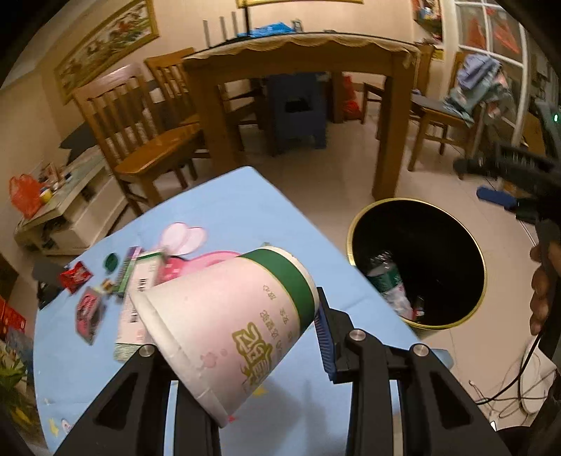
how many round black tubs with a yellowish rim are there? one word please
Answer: one
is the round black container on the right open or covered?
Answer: it's open at the top, so you can see inside it.
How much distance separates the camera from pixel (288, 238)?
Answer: 27.4 centimeters.
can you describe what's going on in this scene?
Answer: a gripper is holding a pale cup with a green band over a table with a light blue cover and a few small items on it. a round black container sits to the right, and wooden chairs and another table stand on the tiled floor behind. part of a person's hand shows at the right edge.
